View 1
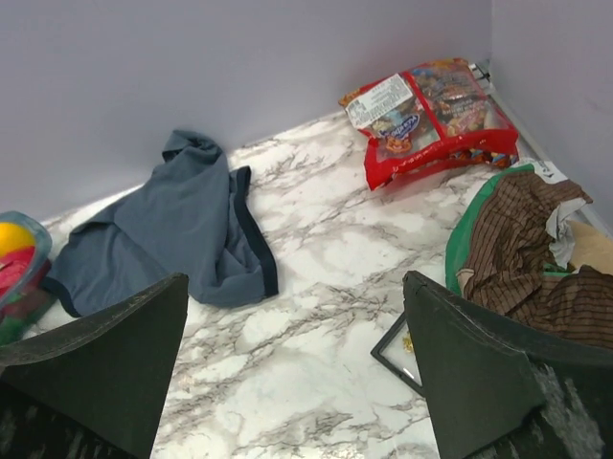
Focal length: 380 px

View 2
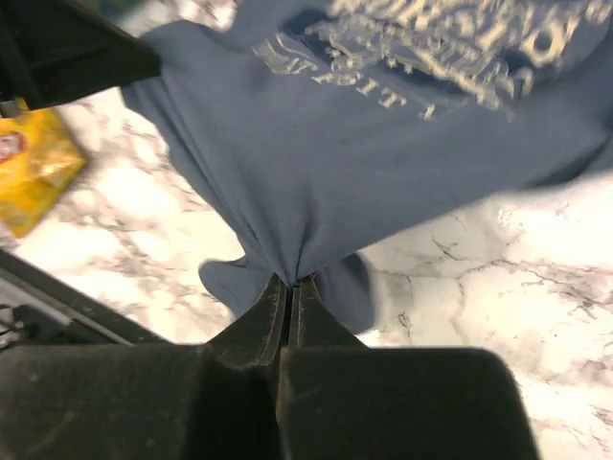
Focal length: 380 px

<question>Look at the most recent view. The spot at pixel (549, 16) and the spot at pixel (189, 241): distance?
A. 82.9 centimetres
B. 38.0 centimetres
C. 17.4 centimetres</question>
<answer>B.</answer>
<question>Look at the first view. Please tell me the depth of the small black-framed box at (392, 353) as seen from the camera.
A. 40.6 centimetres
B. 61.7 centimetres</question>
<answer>A.</answer>
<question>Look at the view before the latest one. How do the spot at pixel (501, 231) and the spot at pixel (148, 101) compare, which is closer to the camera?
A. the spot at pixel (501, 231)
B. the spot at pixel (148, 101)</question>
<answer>A.</answer>
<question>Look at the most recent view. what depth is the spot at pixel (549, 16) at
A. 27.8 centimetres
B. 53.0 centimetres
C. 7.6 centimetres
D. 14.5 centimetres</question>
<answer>A.</answer>
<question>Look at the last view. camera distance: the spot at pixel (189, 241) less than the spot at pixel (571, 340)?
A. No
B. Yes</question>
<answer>A.</answer>
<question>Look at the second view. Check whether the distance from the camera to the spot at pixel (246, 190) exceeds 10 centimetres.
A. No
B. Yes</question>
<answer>B.</answer>
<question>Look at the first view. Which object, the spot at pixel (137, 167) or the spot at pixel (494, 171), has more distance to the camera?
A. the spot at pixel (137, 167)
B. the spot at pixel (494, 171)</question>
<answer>A.</answer>
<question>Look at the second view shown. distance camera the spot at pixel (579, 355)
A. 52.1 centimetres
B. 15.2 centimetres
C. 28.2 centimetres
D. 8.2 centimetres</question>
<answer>C.</answer>
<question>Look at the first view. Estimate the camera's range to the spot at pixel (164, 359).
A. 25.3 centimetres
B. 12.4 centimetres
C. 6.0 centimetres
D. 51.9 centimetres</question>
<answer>B.</answer>
